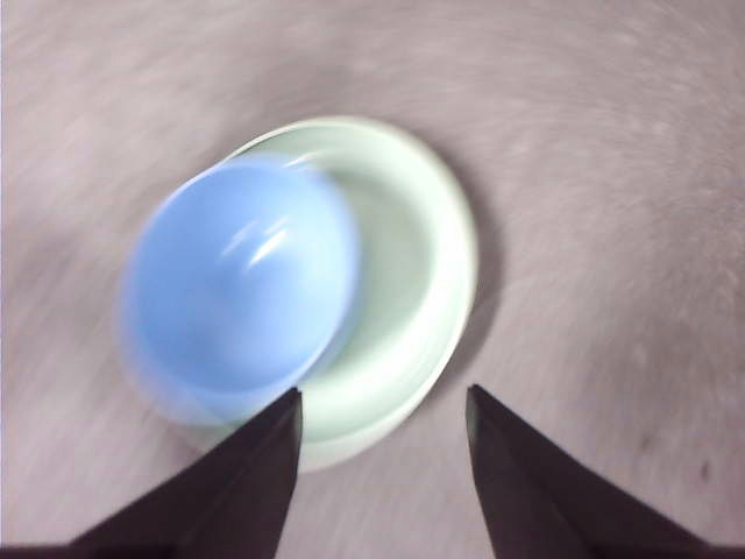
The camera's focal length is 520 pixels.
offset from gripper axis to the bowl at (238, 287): left by 8.7 centimetres, then down by 4.7 centimetres
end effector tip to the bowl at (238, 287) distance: 21.2 centimetres
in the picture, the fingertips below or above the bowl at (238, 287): below
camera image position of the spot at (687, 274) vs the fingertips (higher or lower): higher
